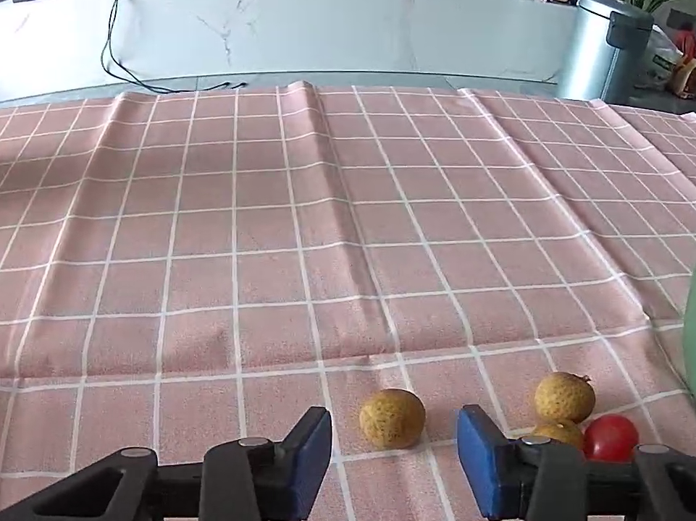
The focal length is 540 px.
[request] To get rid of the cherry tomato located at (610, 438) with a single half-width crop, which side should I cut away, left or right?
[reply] right
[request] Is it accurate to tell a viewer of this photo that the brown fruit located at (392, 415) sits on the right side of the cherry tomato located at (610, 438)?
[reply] no
